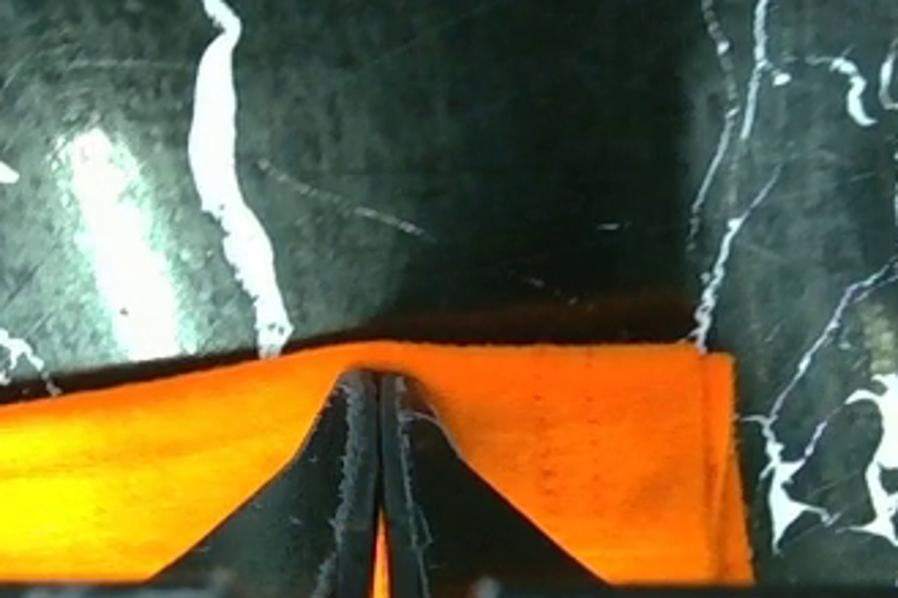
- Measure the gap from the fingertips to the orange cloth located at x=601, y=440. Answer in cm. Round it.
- I estimate 3 cm.
